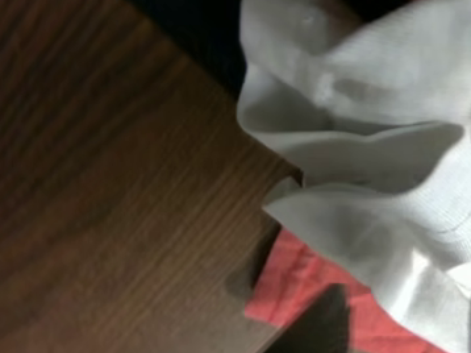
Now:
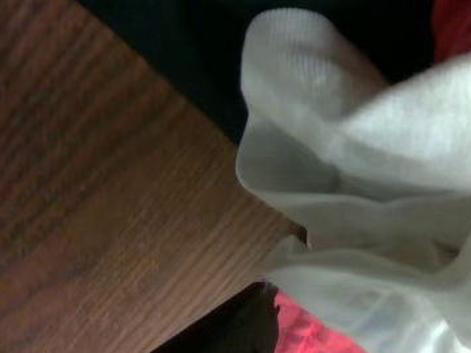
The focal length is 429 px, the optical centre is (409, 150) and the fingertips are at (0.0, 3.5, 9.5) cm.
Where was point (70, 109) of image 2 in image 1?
[81, 69]
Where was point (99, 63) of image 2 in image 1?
[107, 25]
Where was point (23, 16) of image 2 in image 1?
out of view
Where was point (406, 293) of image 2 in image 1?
[390, 222]
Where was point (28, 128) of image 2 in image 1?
[42, 87]
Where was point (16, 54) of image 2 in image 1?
[30, 17]
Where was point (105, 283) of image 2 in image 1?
[119, 232]
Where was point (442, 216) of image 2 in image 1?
[419, 144]
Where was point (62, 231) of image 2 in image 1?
[78, 183]
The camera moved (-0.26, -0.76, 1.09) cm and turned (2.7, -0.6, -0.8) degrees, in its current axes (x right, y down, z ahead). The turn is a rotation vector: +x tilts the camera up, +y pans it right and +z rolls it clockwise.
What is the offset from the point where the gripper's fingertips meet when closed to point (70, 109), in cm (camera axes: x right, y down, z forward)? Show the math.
Same point in image 1: (81, 69)
Lens distortion: small
Without the rotation = (81, 69) rotated by (-2.7, 0.6, 0.8) degrees = (92, 86)
Shift in y = 86 − 109 = -23 px
Pixels from centre = 86 − 150 = -64 px
Depth = (focal length × move down − pixels from centre × move ahead) ÷ shift = (429 × (-0.76) − (-64) × 1.09) ÷ (-23) = (-326.04 − (-69.76)) ÷ (-23) = -256.28 ÷ (-23) = 11.1 cm
Right of the camera = (x − centre x) × depth ÷ focal length = (70 − 409) × 11.1 ÷ 429 = -8.8 cm
Down from the camera = (y − centre y) × depth ÷ focal length = (109 − 150) × 11.1 ÷ 429 = -1.1 cm
Offset = (right, down, depth) − fingertips = (-8.8, -1.1, 11.1) − (0.0, 3.5, 9.5) = (-8.8, -4.6, 1.6) cm
Between the fingers? no
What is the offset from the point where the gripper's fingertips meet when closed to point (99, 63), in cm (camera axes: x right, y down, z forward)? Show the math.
Same point in image 1: (107, 25)
Lens distortion: small
Without the rotation = (107, 25) rotated by (-2.7, 0.6, 0.8) degrees = (119, 43)
Shift in x = 119 − 99 = 20 px
Pixels from centre = 119 − 409 = -290 px
Depth = (focal length × move right − pixels from centre × move ahead) ÷ shift = (429 × (-0.26) − (-290) × 1.09) ÷ 20 = (-111.54 − (-316.1)) ÷ 20 = 204.56 ÷ 20 = 10.2 cm
Right of the camera = (x − centre x) × depth ÷ focal length = (99 − 409) × 10.2 ÷ 429 = -7.4 cm
Down from the camera = (y − centre y) × depth ÷ focal length = (63 − 150) × 10.2 ÷ 429 = -2.1 cm
Offset = (right, down, depth) − fingertips = (-7.4, -2.1, 10.2) − (0.0, 3.5, 9.5) = (-7.4, -5.6, 0.7) cm
Between the fingers? no
